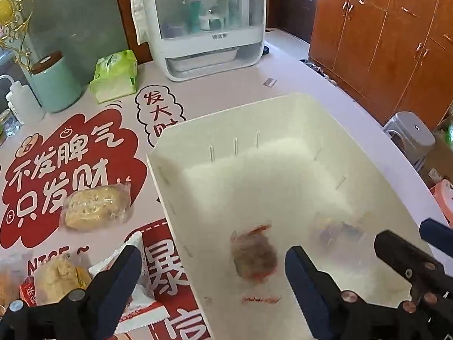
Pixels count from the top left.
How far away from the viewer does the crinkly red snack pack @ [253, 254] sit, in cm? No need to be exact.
approximately 26cm

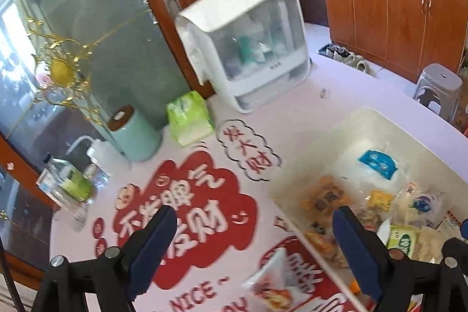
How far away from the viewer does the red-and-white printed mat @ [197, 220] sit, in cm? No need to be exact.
approximately 39cm

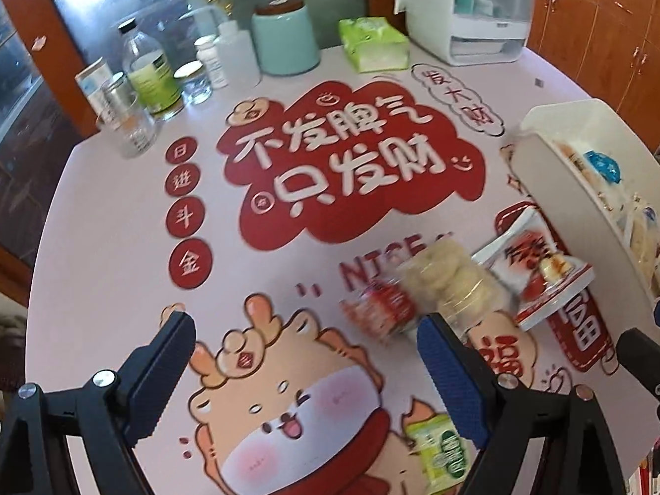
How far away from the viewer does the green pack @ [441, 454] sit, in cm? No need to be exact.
approximately 17cm

